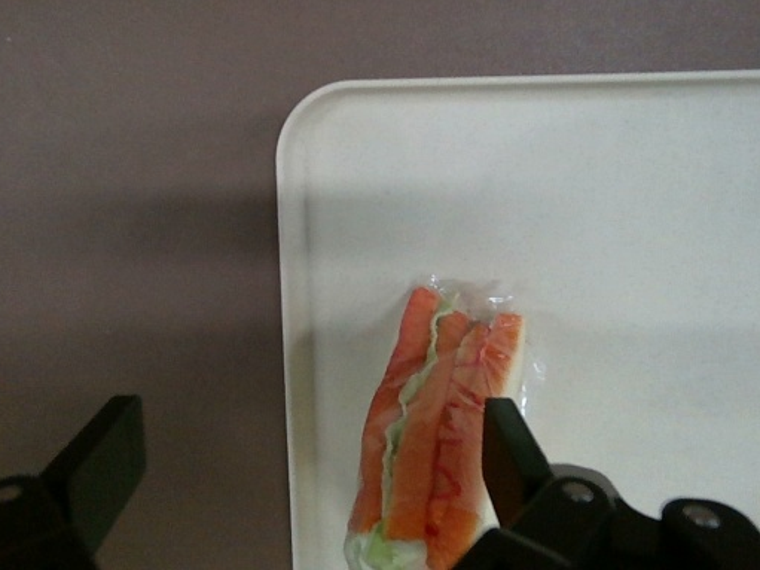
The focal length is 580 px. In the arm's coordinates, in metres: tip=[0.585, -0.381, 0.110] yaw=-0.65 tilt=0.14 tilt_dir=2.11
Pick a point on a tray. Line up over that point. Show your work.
Tray: pixel (655, 213)
Where the gripper would land: (364, 307)
Gap right in the picture ≈ 0.127 m
Gap up in the picture ≈ 0.044 m
Picture right, in the arm's axes = (cos(yaw), sin(yaw)) = (cos(-0.65), sin(-0.65)) = (0.796, -0.605)
Picture up, in the arm's axes = (-sin(yaw), cos(yaw)) = (0.605, 0.796)
Move = gap right × picture right + gap up × picture up = 0.127 × (0.796, -0.605) + 0.044 × (0.605, 0.796) = (0.128, -0.042) m
New position = tip + move = (0.585, -0.381) + (0.128, -0.042) = (0.713, -0.423) m
Length of the move = √(0.128² + (-0.042)²) = 0.135 m
Lined up before the move (within 0.02 m)? 0.135 ≥ 0.02, so no
